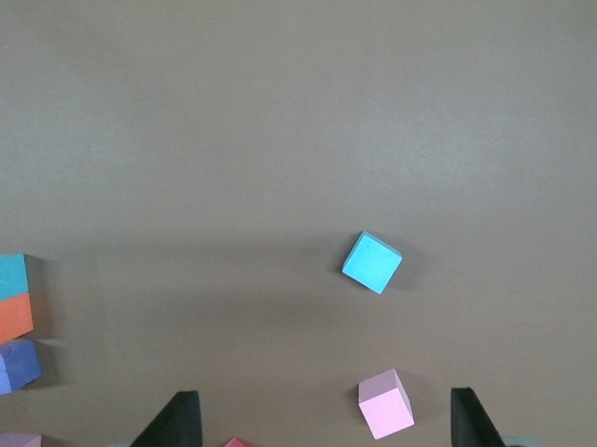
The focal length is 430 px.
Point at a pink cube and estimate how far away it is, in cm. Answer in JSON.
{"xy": [382, 398], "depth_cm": 58.6}
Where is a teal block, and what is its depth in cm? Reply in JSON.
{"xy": [13, 268], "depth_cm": 60.8}
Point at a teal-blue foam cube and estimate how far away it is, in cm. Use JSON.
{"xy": [370, 264], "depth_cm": 56.9}
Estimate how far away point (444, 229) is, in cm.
62.0
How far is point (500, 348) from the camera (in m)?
0.641
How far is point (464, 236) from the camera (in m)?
0.621
